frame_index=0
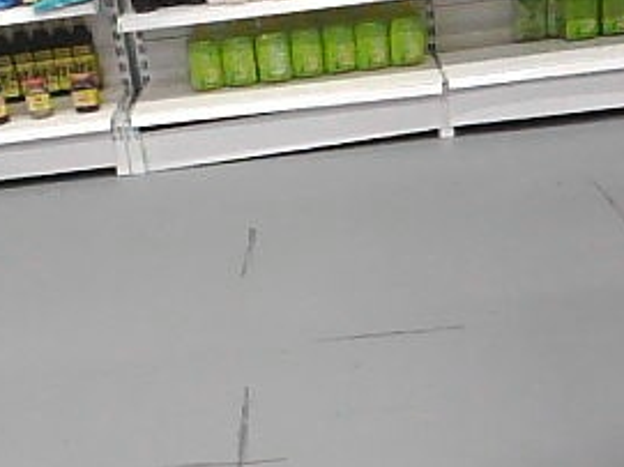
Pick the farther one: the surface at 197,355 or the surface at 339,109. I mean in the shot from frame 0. The surface at 339,109.
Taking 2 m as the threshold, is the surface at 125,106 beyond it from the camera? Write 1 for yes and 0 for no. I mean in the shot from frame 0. 1
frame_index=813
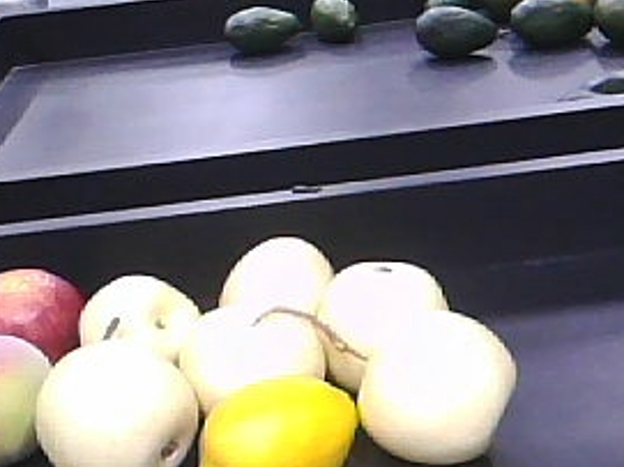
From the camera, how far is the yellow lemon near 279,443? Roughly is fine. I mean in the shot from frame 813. Roughly 0.6 m.
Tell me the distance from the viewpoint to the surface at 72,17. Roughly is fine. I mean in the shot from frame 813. Roughly 1.6 m.
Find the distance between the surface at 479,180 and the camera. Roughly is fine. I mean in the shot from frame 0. Roughly 2.9 m.
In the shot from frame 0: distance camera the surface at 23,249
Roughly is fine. Roughly 2.9 m.
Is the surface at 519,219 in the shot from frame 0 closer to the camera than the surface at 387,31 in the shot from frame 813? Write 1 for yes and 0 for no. 0
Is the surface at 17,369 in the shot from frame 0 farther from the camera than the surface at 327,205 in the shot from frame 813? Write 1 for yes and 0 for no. 1
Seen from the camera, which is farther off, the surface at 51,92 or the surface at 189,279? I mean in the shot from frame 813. The surface at 51,92.
